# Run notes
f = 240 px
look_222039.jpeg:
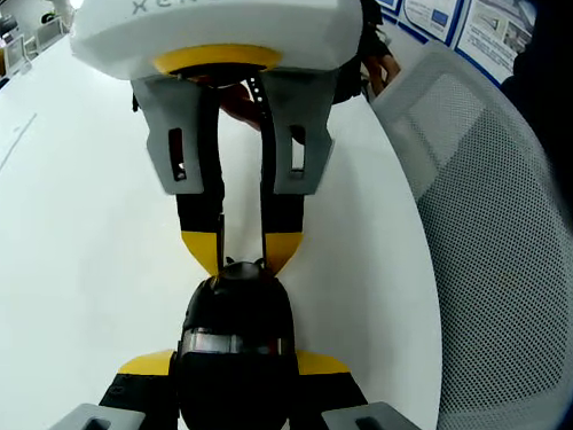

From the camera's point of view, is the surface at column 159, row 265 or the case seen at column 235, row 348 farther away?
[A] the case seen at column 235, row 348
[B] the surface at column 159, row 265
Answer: B
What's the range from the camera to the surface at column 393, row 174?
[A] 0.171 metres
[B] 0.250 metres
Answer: B
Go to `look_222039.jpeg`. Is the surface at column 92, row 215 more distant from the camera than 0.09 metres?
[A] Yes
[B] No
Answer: A
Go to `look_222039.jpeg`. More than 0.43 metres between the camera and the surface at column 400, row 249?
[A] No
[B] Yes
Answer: A
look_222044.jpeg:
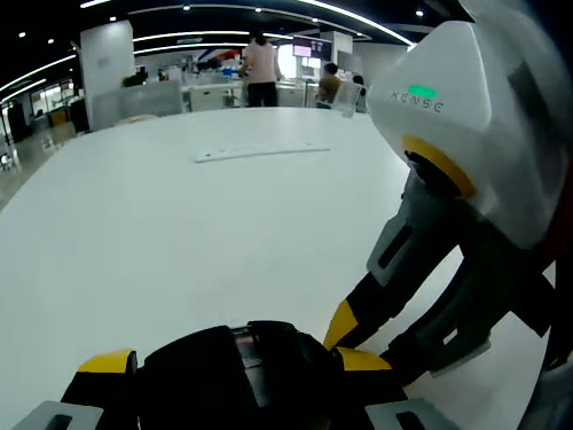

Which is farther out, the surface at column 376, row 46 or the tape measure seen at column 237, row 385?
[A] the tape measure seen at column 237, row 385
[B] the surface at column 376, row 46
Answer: B
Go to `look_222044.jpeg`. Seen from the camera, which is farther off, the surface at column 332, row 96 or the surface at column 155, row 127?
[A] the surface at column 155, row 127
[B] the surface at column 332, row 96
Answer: B
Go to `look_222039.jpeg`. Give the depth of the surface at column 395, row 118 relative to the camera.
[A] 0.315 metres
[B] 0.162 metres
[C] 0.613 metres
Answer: A
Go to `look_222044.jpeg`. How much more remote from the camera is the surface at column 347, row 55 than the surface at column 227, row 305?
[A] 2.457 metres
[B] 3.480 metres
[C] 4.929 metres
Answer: B
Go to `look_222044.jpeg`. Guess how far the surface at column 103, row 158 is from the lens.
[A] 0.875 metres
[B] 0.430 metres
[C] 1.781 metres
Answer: B
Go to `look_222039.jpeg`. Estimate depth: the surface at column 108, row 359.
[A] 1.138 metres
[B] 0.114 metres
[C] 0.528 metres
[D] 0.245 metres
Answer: B
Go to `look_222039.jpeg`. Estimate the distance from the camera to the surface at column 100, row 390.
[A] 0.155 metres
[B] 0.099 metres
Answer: B
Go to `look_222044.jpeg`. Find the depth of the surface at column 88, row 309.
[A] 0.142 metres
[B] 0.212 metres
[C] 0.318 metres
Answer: A
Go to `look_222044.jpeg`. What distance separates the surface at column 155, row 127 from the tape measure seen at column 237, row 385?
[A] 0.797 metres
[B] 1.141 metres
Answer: A
